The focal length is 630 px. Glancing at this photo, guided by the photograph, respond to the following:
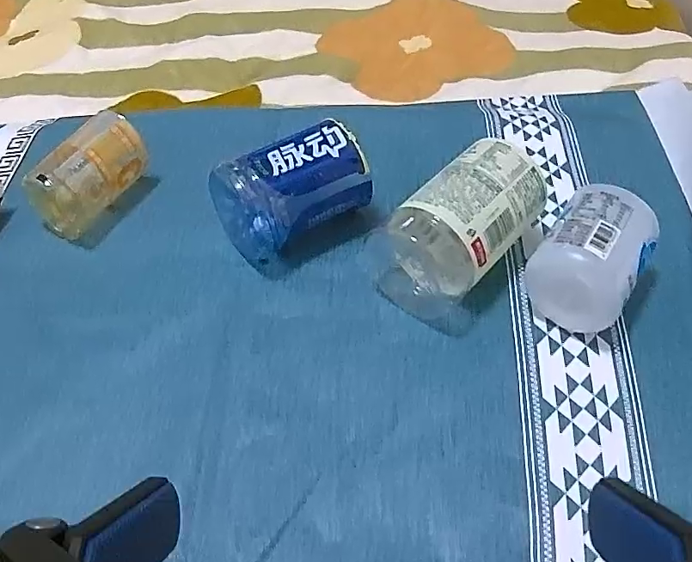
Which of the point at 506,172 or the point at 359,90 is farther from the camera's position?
the point at 359,90

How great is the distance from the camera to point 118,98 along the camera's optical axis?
87.0cm

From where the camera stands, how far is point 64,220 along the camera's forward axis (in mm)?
416

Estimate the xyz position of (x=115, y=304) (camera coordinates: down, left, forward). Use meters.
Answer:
(0.013, 0.148, 0.394)

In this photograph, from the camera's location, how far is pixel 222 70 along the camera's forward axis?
0.885 metres

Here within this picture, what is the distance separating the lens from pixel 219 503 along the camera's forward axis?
1.007 ft

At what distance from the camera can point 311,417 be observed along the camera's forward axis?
1.102 ft

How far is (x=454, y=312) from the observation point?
373 mm

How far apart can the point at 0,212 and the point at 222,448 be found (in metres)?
0.290

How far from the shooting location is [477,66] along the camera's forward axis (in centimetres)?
85.1

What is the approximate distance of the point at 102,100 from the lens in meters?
0.872

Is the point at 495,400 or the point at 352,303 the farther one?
the point at 352,303

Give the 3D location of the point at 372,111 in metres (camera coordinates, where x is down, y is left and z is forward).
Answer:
(-0.138, -0.021, 0.508)

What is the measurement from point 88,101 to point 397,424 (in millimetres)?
763

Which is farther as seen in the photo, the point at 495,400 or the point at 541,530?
the point at 495,400

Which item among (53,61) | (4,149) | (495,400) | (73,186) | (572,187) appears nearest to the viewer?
(495,400)

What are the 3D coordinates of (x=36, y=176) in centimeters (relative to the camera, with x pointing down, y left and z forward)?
(-7.3, 20.8, 39.2)

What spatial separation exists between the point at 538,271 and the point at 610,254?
4.2cm

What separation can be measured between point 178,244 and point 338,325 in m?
0.130

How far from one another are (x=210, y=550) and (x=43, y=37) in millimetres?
1028

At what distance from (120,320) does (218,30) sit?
71.2 cm

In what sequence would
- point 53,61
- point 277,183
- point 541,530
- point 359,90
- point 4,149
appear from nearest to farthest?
point 541,530
point 277,183
point 4,149
point 359,90
point 53,61

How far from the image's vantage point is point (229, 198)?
373 mm
